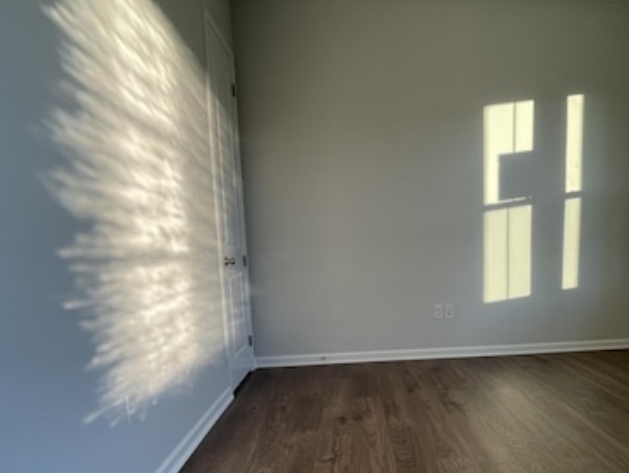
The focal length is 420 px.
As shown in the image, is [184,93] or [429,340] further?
[429,340]

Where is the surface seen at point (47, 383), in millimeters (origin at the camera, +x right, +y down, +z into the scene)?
(-698, 414, 1276)

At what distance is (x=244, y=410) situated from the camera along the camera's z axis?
8.85ft

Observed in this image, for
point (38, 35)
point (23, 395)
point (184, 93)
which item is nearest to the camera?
point (23, 395)

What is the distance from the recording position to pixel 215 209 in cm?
295

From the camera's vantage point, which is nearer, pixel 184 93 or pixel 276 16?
pixel 184 93

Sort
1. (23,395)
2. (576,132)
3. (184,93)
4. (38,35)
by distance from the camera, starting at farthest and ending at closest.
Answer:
(576,132)
(184,93)
(38,35)
(23,395)

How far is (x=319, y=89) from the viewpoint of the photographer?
145 inches

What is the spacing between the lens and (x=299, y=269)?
12.0 feet

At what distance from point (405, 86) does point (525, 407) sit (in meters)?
2.67

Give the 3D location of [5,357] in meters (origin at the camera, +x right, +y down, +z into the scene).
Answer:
(-0.71, 0.31, 1.16)

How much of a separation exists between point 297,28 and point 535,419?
3377mm

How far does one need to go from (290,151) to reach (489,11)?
6.64 feet

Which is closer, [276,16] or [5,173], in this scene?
[5,173]

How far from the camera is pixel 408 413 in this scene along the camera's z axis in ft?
7.69

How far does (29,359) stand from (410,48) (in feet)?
11.2

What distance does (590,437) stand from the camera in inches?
71.5

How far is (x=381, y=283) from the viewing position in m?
3.59

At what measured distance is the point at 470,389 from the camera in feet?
8.74

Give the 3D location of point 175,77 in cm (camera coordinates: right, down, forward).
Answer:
(-63, -76, 245)

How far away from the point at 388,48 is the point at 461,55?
2.02 feet

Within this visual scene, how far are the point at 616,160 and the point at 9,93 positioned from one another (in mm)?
4071

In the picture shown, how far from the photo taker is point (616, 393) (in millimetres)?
2354
